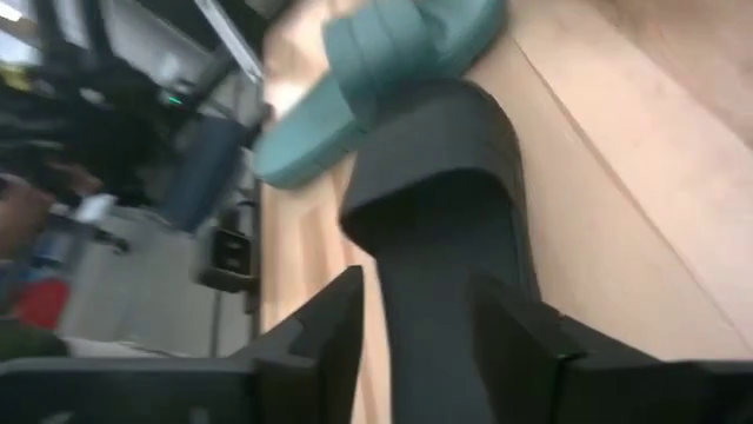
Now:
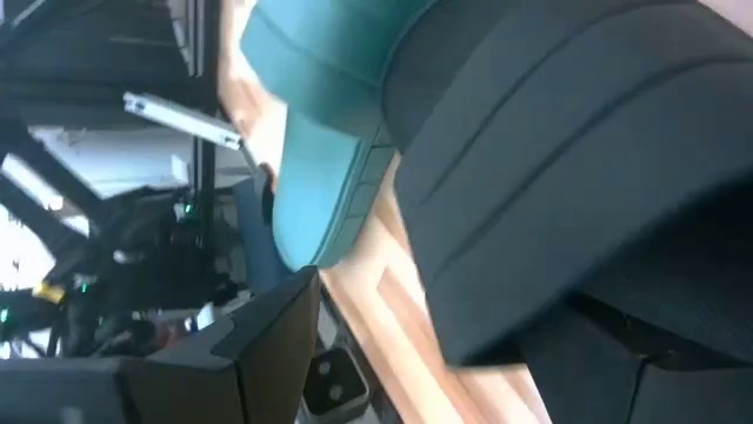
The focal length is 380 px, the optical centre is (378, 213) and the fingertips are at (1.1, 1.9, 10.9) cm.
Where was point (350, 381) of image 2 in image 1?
[244, 263]
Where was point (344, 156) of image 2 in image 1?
[338, 123]
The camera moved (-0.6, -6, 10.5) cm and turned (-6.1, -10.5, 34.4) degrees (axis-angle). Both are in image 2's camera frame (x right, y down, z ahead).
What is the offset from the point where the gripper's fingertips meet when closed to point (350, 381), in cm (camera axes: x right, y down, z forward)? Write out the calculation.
In image 1: (244, 263)
Lens distortion: small
With the camera's turn undone = (244, 263) rotated by (6.1, 10.5, -34.4) degrees = (353, 267)
Shift in y = 267 − 381 = -114 px
Pixels from centre = 267 − 213 = 54 px
Depth = (focal length × move down − pixels from centre × move ahead) ÷ shift = (380 × (-6) − 54 × 10.5) ÷ (-114) = (-2280 − 567) ÷ (-114) = -2847 ÷ (-114) = 25.0 cm
Right of the camera = (x − centre x) × depth ÷ focal length = (350 − 378) × 25.0 ÷ 380 = -1.8 cm
Down from the camera = (y − centre y) × depth ÷ focal length = (381 − 213) × 25.0 ÷ 380 = 11.1 cm
From the fingertips = (right, down, depth) − fingertips = (-1.8, 11.1, 25.0) − (1.1, 1.9, 10.9) = (-2.9, 9.2, 14.1) cm
Is that point where the fingertips would close? no
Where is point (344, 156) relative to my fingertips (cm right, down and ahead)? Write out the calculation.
In image 1: (338, 123)
Lens distortion: small
With the camera's turn undone = (338, 123) rotated by (6.1, 10.5, -34.4) degrees = (347, 102)
Shift in y = 102 − 156 = -54 px
Pixels from centre = 102 − 213 = -111 px
Depth = (focal length × move down − pixels from centre × move ahead) ÷ shift = (380 × (-6) − (-111) × 10.5) ÷ (-54) = (-2280 − (-1165.5)) ÷ (-54) = -1114.5 ÷ (-54) = 20.6 cm
Right of the camera = (x − centre x) × depth ÷ focal length = (344 − 378) × 20.6 ÷ 380 = -1.8 cm
Down from the camera = (y − centre y) × depth ÷ focal length = (156 − 213) × 20.6 ÷ 380 = -3.1 cm
From the fingertips = (right, down, depth) − fingertips = (-1.8, -3.1, 20.6) − (1.1, 1.9, 10.9) = (-2.9, -5.0, 9.7) cm
Is that point where the fingertips would close? no
